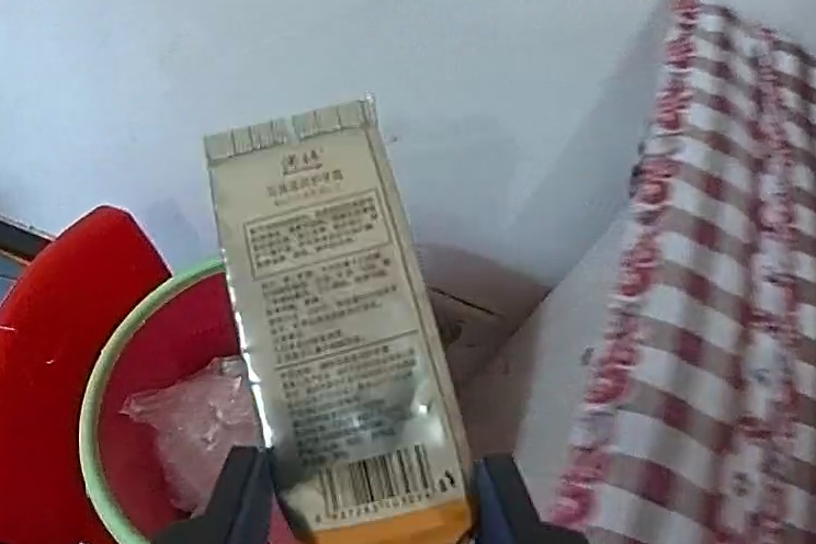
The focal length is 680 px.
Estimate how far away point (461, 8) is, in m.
0.353
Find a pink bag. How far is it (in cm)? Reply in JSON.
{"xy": [196, 437], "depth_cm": 50.1}
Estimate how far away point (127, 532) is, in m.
0.383
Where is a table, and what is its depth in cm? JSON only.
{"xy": [756, 316], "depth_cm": 20.8}
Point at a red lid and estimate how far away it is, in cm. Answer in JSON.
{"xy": [43, 371], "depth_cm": 47.1}
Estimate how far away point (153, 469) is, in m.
0.491
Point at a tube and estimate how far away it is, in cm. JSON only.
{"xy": [341, 349], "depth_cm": 13.3}
